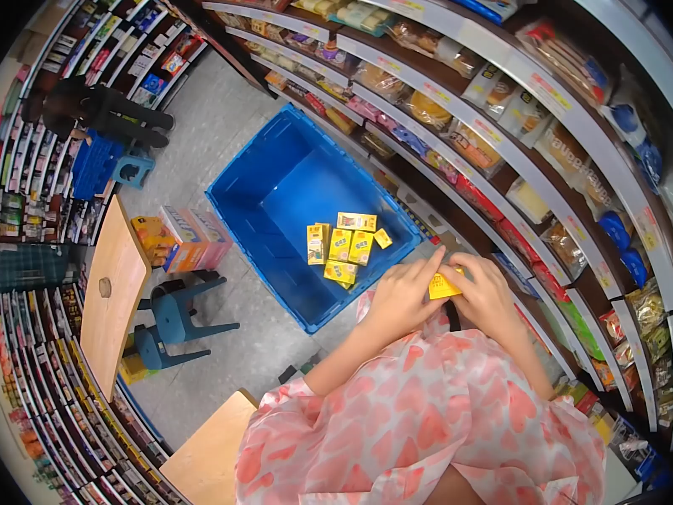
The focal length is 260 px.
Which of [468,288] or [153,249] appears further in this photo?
[153,249]

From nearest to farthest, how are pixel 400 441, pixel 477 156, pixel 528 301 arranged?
1. pixel 400 441
2. pixel 477 156
3. pixel 528 301

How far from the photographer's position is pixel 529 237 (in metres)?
0.565

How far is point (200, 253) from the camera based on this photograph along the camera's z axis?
1.462 meters

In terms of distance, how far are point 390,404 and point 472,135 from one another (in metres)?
0.615

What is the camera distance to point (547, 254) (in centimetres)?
54.2

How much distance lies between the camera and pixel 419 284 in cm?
31.4

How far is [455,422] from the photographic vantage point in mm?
180

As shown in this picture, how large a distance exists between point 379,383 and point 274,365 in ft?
5.353

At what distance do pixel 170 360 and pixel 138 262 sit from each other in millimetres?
991

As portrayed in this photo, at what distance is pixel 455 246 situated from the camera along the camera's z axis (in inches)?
49.78

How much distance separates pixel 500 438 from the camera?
5.88 inches

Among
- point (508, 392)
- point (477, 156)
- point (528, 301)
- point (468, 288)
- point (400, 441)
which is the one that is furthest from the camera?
point (528, 301)

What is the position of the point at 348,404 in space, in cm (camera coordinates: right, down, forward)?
(1.1, 15.4, 22.9)

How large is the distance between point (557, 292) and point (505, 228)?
1.037 feet

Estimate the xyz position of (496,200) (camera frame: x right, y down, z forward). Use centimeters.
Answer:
(43.0, -14.5, 58.9)

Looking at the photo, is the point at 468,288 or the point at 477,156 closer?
the point at 468,288

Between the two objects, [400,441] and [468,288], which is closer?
[400,441]

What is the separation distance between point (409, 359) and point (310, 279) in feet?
2.341

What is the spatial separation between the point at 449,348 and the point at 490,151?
513mm

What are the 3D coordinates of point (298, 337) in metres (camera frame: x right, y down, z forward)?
(-0.254, 0.562, 1.634)

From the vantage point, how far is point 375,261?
2.738 feet

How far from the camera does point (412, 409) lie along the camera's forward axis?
194mm
